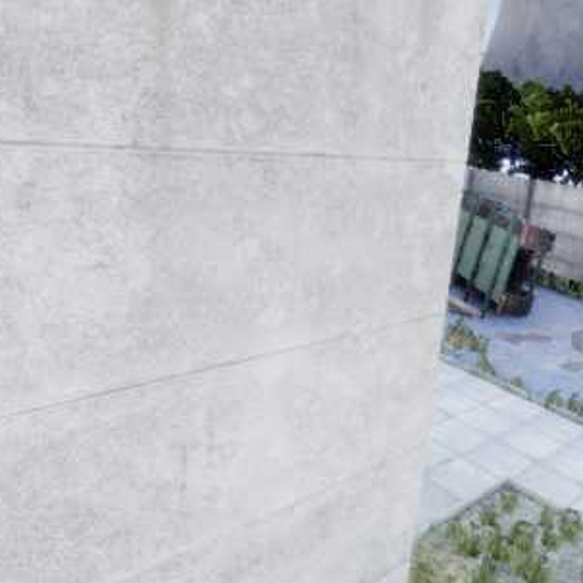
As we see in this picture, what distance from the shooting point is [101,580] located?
4.11 metres

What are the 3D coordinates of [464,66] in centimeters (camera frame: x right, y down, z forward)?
(139, -181, 471)

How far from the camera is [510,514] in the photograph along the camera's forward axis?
891 centimetres

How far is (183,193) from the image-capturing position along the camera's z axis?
3675mm

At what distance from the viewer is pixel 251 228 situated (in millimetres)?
3998

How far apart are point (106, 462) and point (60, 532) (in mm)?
431

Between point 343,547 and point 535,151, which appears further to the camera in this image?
point 535,151

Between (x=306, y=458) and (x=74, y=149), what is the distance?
283cm

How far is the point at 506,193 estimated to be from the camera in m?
23.3

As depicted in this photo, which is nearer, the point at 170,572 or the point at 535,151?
the point at 170,572

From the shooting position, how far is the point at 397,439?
18.2 feet

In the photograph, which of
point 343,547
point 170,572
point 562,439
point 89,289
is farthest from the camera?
point 562,439

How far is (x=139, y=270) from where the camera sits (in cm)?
366

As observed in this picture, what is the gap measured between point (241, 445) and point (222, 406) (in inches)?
14.8

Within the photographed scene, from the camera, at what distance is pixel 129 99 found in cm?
336

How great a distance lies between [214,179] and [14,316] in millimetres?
1243

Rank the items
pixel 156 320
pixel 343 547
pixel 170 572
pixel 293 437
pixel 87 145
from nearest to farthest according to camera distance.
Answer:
pixel 87 145 < pixel 156 320 < pixel 170 572 < pixel 293 437 < pixel 343 547

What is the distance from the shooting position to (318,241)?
4.35 m

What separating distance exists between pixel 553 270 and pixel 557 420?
11.9 metres

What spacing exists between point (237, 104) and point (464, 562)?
6874 millimetres

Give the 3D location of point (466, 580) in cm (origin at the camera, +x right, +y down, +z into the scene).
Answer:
(219, 356, 740)

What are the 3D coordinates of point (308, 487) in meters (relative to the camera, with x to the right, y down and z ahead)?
(0.18, 1.56, 5.01)

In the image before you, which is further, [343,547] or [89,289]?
[343,547]
